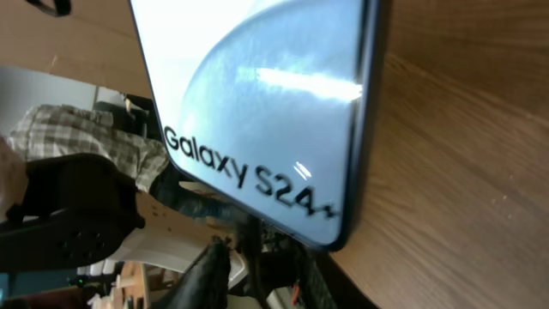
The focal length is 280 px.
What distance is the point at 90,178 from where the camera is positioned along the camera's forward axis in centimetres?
25.4

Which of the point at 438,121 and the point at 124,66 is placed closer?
the point at 438,121

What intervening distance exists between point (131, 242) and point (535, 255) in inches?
15.87

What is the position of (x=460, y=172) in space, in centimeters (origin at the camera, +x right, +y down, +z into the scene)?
(22.7, 2.4, 33.4)

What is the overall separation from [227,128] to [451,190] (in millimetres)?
357

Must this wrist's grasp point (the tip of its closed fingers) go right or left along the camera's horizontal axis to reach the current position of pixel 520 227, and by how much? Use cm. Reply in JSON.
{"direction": "right", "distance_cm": 25.5}

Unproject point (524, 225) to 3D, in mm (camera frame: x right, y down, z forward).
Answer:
(257, 73, 281)

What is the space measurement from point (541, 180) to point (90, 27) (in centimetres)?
81.5

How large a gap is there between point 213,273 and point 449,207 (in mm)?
356

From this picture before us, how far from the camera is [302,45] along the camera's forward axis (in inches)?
2.06

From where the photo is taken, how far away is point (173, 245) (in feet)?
1.038

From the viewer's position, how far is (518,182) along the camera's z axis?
28.8 cm

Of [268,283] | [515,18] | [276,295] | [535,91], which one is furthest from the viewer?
[276,295]

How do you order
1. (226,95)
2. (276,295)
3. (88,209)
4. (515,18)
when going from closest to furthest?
(226,95) < (88,209) < (515,18) < (276,295)

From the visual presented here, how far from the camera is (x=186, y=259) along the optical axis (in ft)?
1.110

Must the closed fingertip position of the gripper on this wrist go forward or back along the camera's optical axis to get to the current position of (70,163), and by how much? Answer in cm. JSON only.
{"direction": "forward", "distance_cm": 16.6}

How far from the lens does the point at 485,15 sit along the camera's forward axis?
0.333m

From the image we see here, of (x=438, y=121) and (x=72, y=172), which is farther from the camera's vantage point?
(x=438, y=121)

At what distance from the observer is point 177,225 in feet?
1.063

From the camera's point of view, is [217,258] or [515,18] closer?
[217,258]

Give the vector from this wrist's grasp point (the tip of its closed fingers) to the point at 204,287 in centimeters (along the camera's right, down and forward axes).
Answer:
(-1.5, -0.4, -3.1)

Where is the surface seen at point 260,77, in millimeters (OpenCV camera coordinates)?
(-3, -17, 61)

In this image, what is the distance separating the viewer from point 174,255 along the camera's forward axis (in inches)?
12.81

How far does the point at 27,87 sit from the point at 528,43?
154.23 inches

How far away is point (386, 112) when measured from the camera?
425mm

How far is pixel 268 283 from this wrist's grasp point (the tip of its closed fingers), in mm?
390
